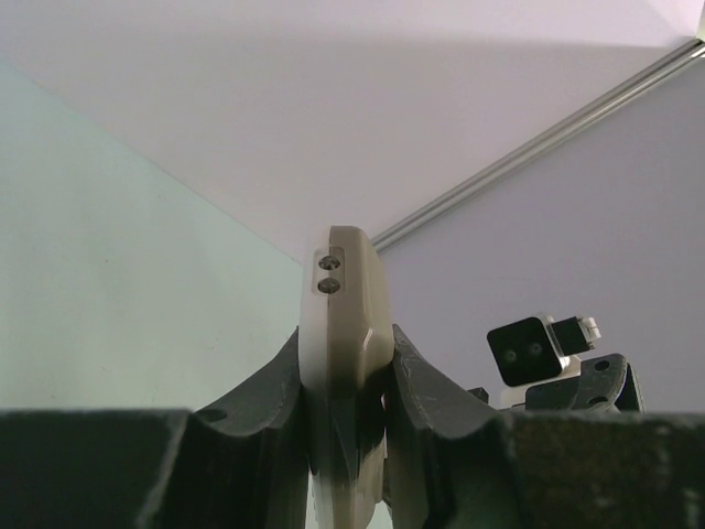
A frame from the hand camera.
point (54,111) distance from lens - 49.9cm.
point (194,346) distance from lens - 50.1cm.
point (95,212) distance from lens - 47.2cm.
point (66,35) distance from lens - 46.6cm.
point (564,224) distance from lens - 82.7cm.
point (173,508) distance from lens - 3.8cm.
